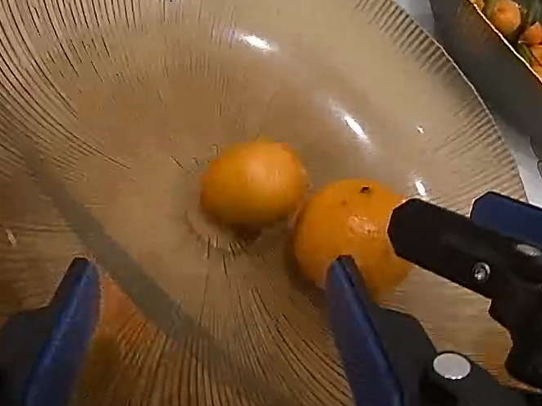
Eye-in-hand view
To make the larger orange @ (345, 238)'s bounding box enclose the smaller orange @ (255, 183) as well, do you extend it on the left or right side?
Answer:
left
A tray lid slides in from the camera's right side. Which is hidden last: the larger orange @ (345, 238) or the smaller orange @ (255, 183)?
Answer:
the smaller orange
